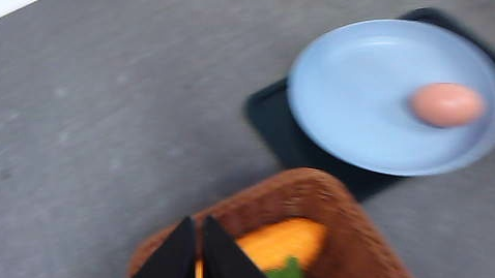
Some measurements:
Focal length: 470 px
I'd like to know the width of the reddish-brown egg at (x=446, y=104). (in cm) 4.4
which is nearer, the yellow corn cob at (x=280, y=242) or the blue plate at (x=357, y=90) yellow corn cob
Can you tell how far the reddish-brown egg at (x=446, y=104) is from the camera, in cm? 46.5
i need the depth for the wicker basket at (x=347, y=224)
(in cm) 39.5
